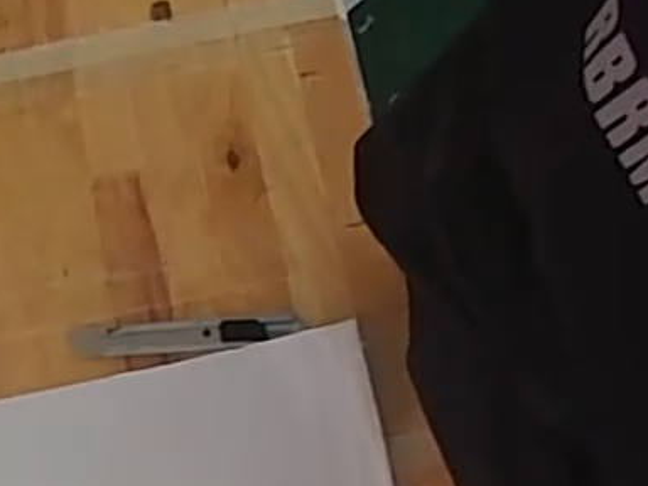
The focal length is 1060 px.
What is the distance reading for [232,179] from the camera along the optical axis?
0.733m

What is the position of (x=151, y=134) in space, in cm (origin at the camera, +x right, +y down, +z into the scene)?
(-12.1, -7.6, 73.7)

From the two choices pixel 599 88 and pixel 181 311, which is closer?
pixel 599 88

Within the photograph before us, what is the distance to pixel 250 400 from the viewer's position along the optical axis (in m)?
0.683

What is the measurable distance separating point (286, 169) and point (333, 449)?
19.4 cm

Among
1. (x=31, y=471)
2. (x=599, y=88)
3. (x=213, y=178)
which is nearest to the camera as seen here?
(x=599, y=88)

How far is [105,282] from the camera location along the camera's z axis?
70.6 centimetres

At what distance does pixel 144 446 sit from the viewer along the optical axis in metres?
0.677

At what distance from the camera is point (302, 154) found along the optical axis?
0.734m

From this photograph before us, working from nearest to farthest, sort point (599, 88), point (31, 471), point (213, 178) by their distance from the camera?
point (599, 88) → point (31, 471) → point (213, 178)

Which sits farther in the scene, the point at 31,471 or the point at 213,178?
the point at 213,178

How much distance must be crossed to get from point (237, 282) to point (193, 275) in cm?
3.0

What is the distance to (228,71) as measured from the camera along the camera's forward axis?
0.748 metres

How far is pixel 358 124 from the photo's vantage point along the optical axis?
0.736 metres

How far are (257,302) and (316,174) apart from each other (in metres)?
0.099

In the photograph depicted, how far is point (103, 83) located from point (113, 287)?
0.493 ft

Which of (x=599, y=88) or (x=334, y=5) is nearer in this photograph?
(x=599, y=88)

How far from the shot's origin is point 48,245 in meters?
0.710

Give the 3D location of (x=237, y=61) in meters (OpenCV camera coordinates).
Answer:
(-0.062, -0.129, 0.752)

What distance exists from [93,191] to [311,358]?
19.0 cm

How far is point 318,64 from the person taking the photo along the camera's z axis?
748 millimetres

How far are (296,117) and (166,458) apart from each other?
0.816ft

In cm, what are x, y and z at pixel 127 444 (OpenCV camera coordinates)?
(-12.6, 12.9, 67.5)
